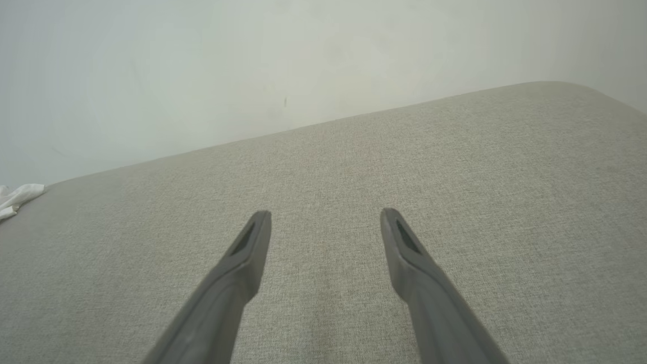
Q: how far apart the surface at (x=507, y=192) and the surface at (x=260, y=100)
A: 50.8cm
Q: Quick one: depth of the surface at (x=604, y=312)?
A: 13.5cm
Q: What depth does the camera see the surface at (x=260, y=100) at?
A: 60.1cm
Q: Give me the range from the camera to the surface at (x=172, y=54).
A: 56.2cm
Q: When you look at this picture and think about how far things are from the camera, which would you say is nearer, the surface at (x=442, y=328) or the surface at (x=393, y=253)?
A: the surface at (x=442, y=328)
